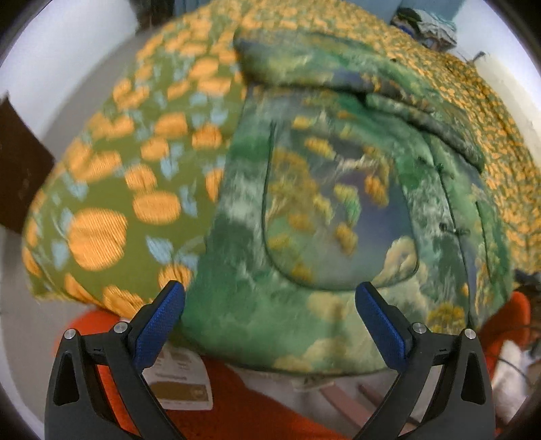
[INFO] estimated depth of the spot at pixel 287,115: 0.183 meters.
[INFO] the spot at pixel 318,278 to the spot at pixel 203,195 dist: 0.111 meters.
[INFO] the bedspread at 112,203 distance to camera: 0.131 meters.
